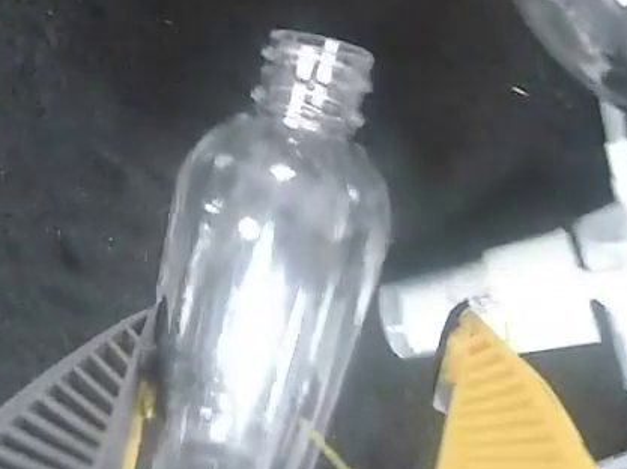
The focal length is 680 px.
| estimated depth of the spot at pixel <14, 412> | 9.3 cm |
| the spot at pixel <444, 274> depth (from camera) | 16.3 cm |
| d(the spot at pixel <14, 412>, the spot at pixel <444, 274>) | 10.1 cm |
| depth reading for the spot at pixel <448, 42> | 14.6 cm |
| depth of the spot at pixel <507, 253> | 15.7 cm |
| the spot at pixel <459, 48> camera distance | 14.6 cm |
